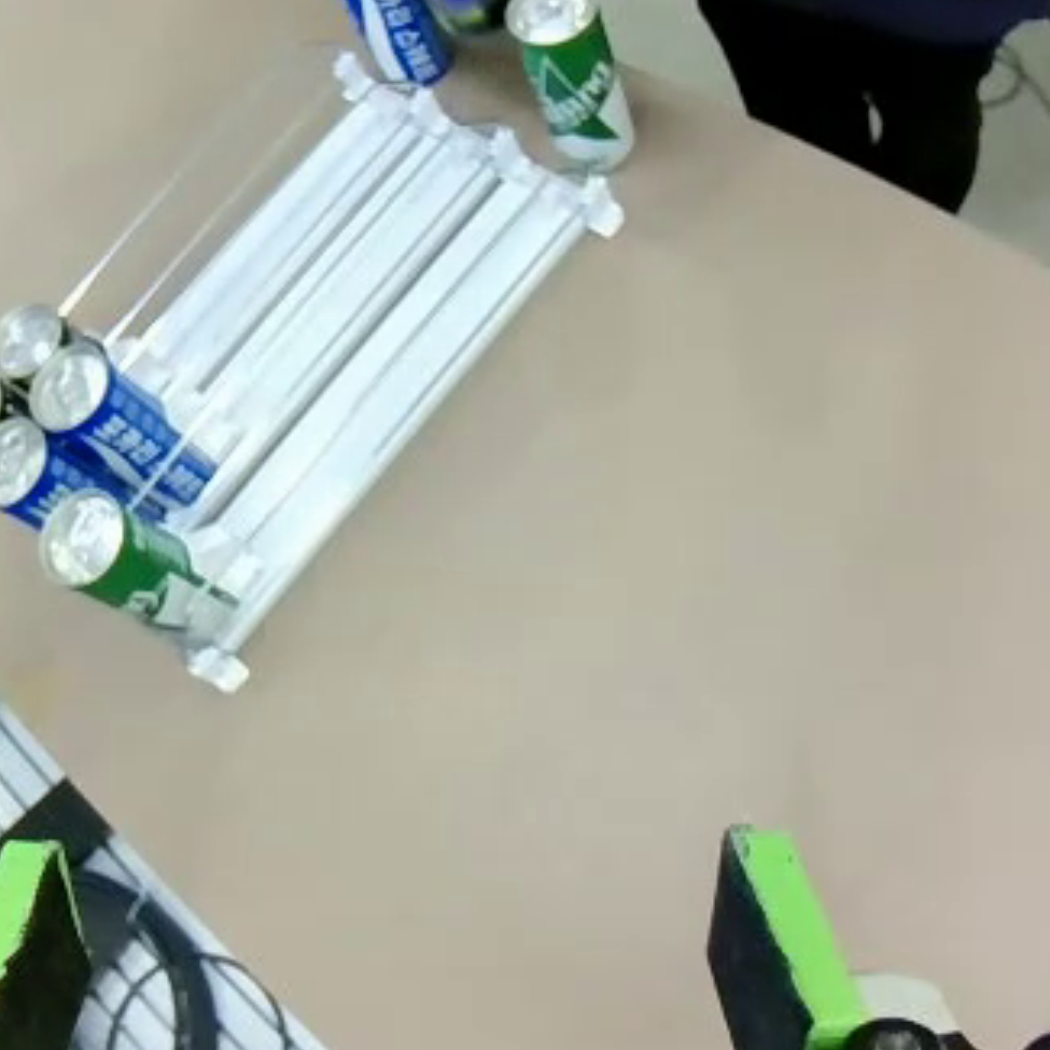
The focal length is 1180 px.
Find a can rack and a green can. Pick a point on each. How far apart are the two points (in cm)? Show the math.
Can rack: pixel (324, 302), depth ≈ 75.8 cm
Green can: pixel (554, 17), depth ≈ 62.4 cm
Offset in the image plane ≈ 19.9 cm
Depth offset = 75.8 - 62.4 = 13.4 cm
Distance = √(offset in the image plane² + depth offset²) = √(19.9² + 13.4²) = 24.0 cm
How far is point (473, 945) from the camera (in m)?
0.594
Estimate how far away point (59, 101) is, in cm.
94.0
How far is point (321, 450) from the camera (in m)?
0.720
